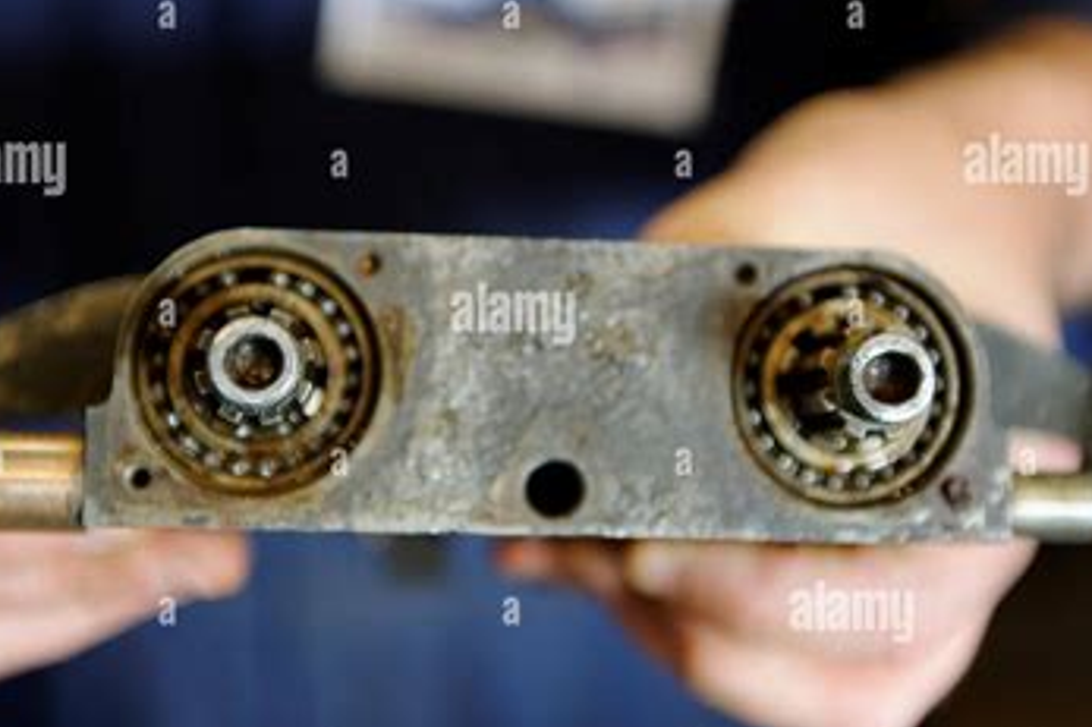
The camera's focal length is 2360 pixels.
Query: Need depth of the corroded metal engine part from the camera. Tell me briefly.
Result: Maybe 35.0 centimeters.
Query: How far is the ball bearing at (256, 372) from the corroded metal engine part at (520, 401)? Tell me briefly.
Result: 4.0 centimeters
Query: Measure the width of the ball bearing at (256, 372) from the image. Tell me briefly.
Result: Best guess: 3.6 centimeters.
